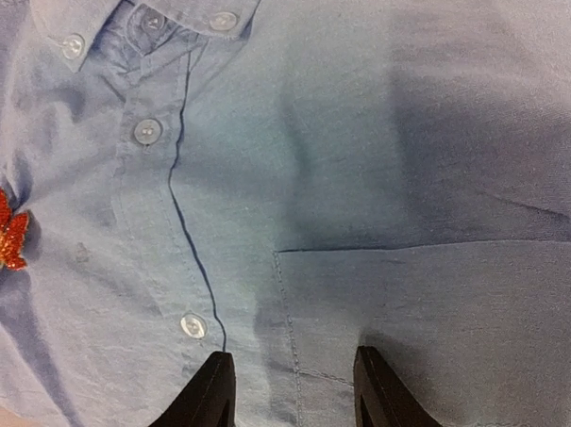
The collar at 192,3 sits 12.2cm from the camera.
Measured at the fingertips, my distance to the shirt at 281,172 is 6.6cm.
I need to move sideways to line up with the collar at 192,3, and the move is 4.5cm left.
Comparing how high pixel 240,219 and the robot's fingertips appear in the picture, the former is higher.
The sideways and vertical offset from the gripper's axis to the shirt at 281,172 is 0.4cm left and 4.6cm up.
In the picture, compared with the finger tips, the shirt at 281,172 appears higher.
